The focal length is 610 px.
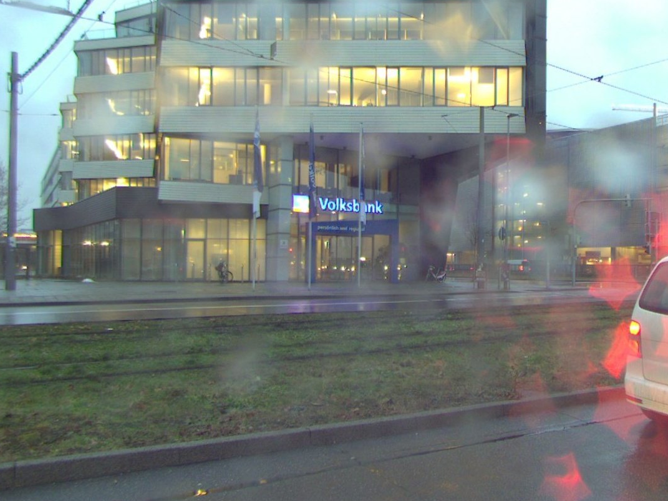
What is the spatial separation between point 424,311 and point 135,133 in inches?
1789

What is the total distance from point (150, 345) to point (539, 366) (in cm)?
569

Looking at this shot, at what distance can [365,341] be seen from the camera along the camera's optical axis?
10029mm

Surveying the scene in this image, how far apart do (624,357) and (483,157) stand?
2662 centimetres

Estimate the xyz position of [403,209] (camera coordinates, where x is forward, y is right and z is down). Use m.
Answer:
(42.97, 4.95, -2.76)

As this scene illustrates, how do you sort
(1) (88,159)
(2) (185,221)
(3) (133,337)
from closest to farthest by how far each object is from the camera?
(3) (133,337)
(2) (185,221)
(1) (88,159)

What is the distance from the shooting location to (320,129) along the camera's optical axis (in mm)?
35438

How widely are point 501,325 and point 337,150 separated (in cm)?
2939

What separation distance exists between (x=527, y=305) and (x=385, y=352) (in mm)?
10770

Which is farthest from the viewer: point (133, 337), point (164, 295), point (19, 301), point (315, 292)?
point (315, 292)

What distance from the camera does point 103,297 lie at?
61.3 ft

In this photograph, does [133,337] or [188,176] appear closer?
[133,337]

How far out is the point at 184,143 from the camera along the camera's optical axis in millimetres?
36922

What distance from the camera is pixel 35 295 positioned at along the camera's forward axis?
728 inches

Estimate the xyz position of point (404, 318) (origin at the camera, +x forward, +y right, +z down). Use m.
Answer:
(13.77, 1.60, 1.47)

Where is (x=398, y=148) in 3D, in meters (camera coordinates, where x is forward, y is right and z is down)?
(41.08, 4.39, -6.55)

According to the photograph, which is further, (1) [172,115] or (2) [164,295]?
(1) [172,115]

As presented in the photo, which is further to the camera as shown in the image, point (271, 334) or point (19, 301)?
point (19, 301)

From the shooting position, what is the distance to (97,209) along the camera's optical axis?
139 feet

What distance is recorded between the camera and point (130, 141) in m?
55.5

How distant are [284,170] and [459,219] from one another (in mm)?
15690

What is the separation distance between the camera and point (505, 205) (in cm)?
3137

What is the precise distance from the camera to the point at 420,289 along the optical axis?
83.2 ft
